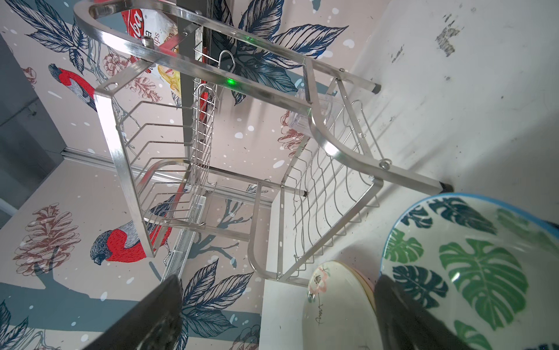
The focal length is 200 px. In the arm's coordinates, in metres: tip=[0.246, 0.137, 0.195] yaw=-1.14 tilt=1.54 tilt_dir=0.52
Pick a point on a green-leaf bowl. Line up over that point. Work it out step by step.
Green-leaf bowl: pixel (471, 272)
Spot straight below the gripper: (486, 329)
Offset right in the image ≈ 0.017 m (as if seen from straight overhead; perspective puts the point's pixel left of the landing spot)
Offset up in the image ≈ 0.024 m
Image right, in the arm's axes = (cos(yaw), sin(yaw)) = (cos(-1.14), sin(-1.14)) = (0.418, -0.909)
Image up, in the arm's axes = (-sin(yaw), cos(yaw)) = (0.909, 0.418)
Move = offset right × image right + offset up × image up = 0.017 × (0.418, -0.909) + 0.024 × (0.909, 0.418) = (0.029, -0.005) m
New position = tip + move = (0.246, 0.137) + (0.029, -0.005) = (0.275, 0.132) m
Distance to move = √(0.029² + (-0.005)²) = 0.029 m
Already lined up (within 0.02 m)? 0.029 ≥ 0.02, so no
